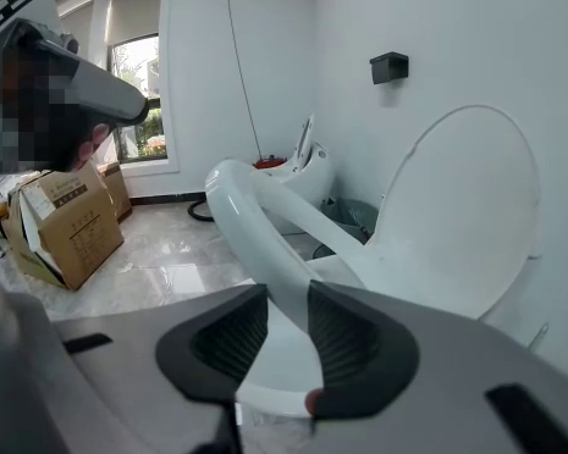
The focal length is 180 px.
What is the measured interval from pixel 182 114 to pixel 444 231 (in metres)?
2.005

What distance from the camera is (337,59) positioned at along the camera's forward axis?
99.5 cm

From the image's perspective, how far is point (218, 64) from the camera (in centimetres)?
122.3

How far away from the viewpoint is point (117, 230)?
1.116 metres

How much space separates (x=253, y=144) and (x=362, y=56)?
121.7cm

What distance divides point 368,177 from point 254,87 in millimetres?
1324

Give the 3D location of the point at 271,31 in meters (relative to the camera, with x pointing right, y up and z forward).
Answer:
(-0.127, 1.794, 1.119)

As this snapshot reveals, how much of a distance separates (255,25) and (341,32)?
87.0 cm

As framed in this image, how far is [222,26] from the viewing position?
40.52 inches

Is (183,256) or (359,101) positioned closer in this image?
(359,101)

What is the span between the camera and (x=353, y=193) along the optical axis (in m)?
1.246

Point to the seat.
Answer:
[263, 238]

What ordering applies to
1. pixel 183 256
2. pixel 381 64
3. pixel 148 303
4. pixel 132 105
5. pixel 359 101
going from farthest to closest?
pixel 183 256, pixel 359 101, pixel 148 303, pixel 381 64, pixel 132 105

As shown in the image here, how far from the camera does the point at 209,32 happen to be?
1039 mm

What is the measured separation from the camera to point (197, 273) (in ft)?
3.299

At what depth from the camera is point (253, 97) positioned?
143.5 cm

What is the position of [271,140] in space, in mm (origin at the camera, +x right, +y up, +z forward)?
(-124, 840, 1669)

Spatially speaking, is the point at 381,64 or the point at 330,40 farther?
the point at 330,40
